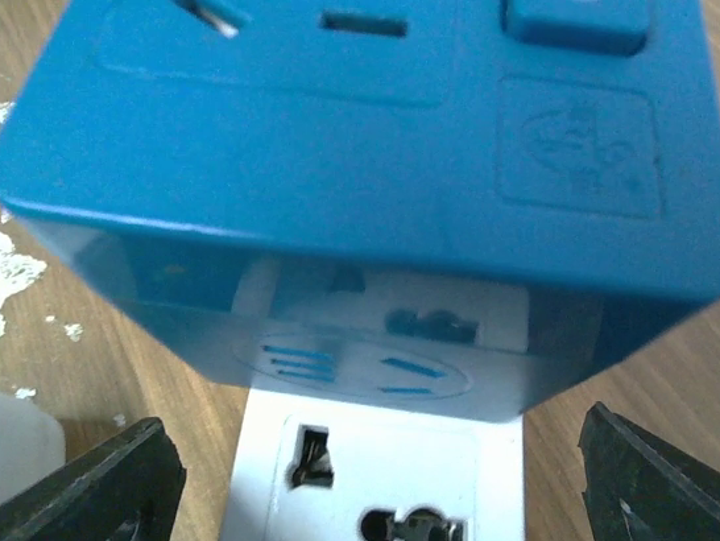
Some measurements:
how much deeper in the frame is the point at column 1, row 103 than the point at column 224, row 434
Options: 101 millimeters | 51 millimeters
51 millimeters
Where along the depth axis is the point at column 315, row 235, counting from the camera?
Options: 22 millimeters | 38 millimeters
38 millimeters
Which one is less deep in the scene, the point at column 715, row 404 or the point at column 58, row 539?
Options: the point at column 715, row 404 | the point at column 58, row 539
the point at column 58, row 539
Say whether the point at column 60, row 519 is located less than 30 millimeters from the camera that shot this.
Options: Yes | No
No
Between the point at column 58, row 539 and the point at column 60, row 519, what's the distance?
2 millimeters
